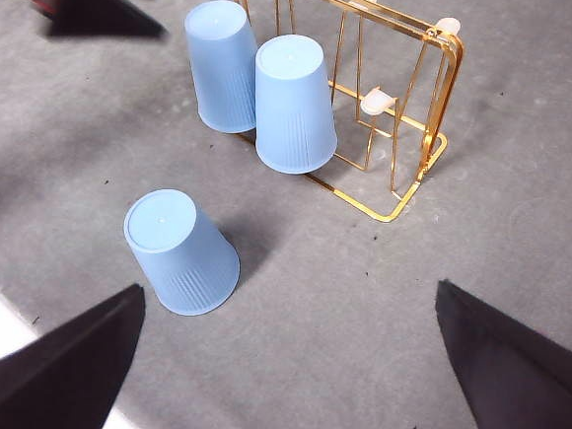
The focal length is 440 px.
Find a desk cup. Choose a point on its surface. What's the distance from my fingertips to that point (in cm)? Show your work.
Where the fingertips would meet: at (292, 297), depth ≈ 12.3 cm
Desk cup: at (180, 254), depth ≈ 33.7 cm
Ahead = object depth − fingertip depth = 33.7 − 12.3 = 21.4 cm
Right of the fingertips ≈ -8.3 cm
Down from the fingertips ≈ 1.9 cm
Distance = √(ahead² + right² + down²) = √(21.4² + (-8.3)² + 1.9²) = 23.0 cm
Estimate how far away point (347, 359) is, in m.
0.376
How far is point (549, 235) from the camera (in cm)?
41.9
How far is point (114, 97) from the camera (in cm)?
57.0
